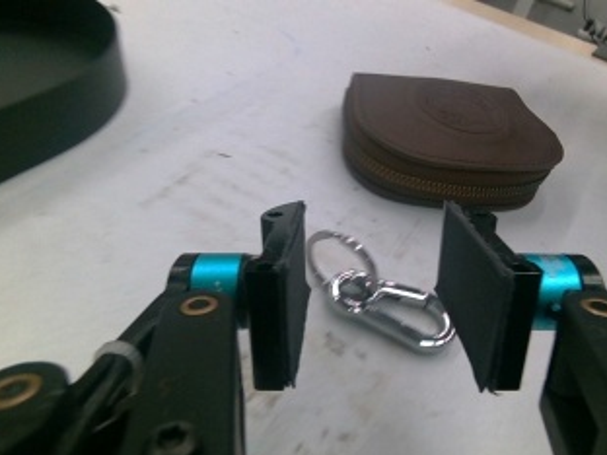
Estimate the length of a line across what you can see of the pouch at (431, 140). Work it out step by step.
Physical size ≈ 10.8 cm
Opposite edges: (344, 133), (563, 153)
Apparent size = √((563 − 344)² + (153 − 133)²) = 220 px
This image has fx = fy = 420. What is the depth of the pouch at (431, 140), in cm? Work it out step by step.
Depth = focal length × physical size ÷ apparent size = 420 × 10.8 ÷ 220 = 20.6 cm
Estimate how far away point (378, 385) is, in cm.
14.0
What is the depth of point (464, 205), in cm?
20.0
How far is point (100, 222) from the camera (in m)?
0.166
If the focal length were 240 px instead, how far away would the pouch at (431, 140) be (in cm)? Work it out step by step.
Depth = focal length × physical size ÷ apparent size = 240 × 10.8 ÷ 220 = 11.8 cm
